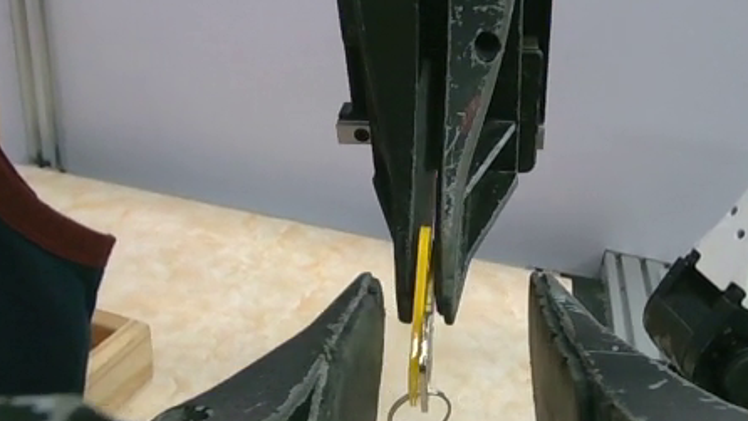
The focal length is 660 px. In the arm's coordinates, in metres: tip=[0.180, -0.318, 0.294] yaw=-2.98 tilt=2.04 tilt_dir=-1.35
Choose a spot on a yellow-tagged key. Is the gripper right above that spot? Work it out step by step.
Yellow-tagged key: at (423, 279)
Spot straight below the gripper: below the picture
Error right in the picture ~ -0.008 m
Error up in the picture ~ 0.026 m
Picture right, in the arm's axes = (cos(yaw), sin(yaw)) = (cos(-2.98), sin(-2.98)) = (-0.987, -0.161)
Picture up, in the arm's axes = (-sin(yaw), cos(yaw)) = (0.161, -0.987)
Move = error right * picture right + error up * picture up = -0.008 * (-0.987, -0.161) + 0.026 * (0.161, -0.987) = (0.012, -0.024) m
Goal = tip + move = (0.180, -0.318) + (0.012, -0.024) = (0.192, -0.342) m
Length of the move = sqrt(0.012**2 + (-0.024)**2) = 0.027 m
Lined up (within 0.02 m)? 0.027 >= 0.02, so no
